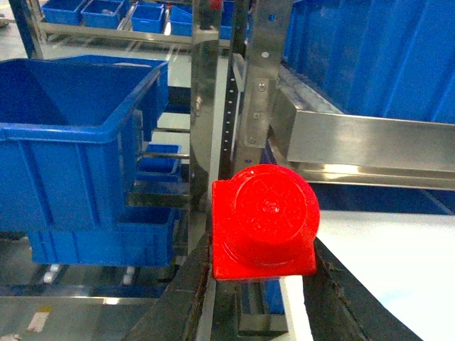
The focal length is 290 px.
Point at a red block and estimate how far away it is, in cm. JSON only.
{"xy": [265, 224], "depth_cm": 7.4}
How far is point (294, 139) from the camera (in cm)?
36.5
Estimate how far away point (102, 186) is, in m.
0.382
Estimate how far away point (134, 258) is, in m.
0.814
